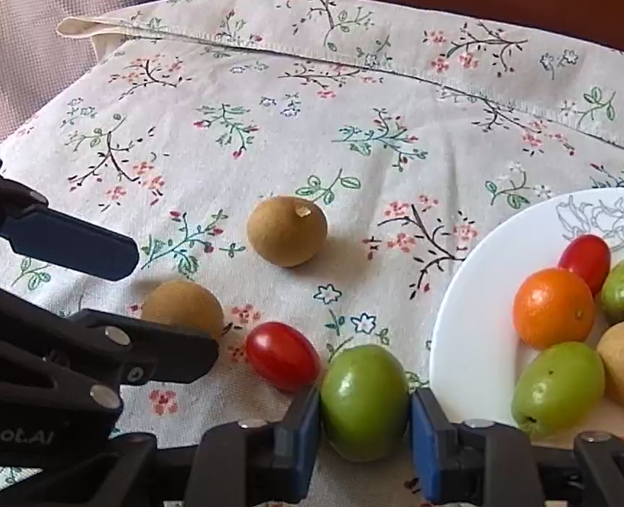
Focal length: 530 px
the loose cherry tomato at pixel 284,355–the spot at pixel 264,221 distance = 5.7 centimeters.
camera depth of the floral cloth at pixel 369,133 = 27.4 centimeters.
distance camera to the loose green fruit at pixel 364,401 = 13.1 centimeters.
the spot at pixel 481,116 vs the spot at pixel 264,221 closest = The spot at pixel 264,221.
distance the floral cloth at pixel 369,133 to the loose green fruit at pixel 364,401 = 17.5 centimeters.
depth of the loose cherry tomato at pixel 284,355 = 17.2 centimeters.
